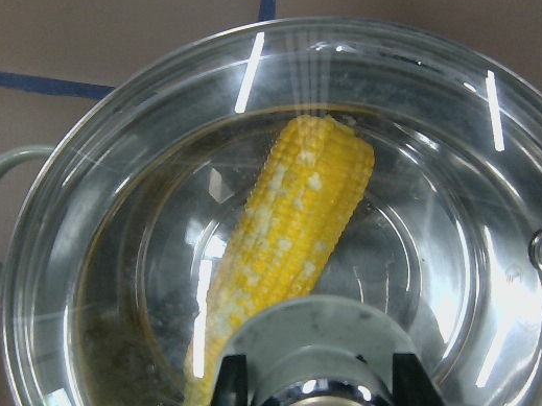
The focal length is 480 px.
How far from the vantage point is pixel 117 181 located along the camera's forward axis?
189 mm

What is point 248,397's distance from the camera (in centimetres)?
13.9

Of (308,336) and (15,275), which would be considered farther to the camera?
(15,275)

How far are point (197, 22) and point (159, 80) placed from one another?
143 mm

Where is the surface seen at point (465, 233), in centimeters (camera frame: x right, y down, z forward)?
(10.3, 1.6, 25.4)

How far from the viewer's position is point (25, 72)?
1.013 feet

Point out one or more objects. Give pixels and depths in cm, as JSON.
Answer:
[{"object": "corn", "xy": [290, 214], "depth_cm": 22.4}]

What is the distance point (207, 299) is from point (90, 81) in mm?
165

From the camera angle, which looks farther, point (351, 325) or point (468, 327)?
point (468, 327)

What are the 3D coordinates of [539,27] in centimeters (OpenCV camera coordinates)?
(17.0, -11.2, 30.0)

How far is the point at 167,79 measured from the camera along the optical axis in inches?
6.98

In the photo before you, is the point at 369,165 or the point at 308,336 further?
the point at 369,165

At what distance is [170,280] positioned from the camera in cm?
22.9

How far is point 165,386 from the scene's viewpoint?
22.9cm

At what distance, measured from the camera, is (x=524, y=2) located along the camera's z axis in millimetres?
298

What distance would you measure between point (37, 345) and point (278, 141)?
13.2cm

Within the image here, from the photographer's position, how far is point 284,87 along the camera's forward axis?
0.194 m

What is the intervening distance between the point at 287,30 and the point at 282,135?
5.6 cm
